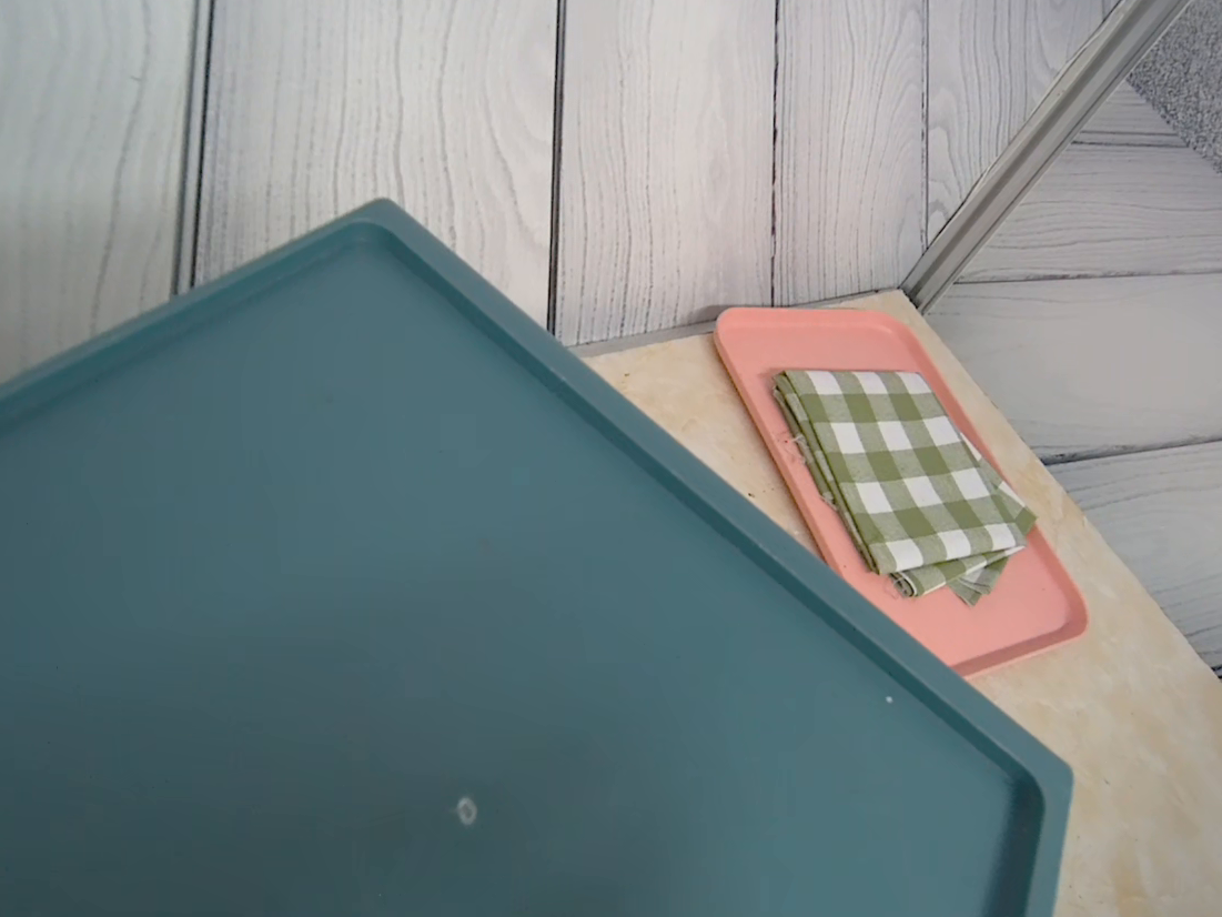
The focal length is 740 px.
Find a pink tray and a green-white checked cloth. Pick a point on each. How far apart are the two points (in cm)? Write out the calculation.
Pink tray: at (1030, 615), depth: about 53.8 cm
Green-white checked cloth: at (933, 514), depth: about 53.0 cm
Difference across the image: about 9.9 cm
Depth difference = 53.8 - 53.0 = 0.8 cm
Total distance = sqrt(difference across the image^2 + depth difference^2) = sqrt(9.9^2 + 0.8^2) = 9.9 cm
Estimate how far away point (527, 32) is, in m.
0.350
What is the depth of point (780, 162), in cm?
51.3
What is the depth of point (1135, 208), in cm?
60.3
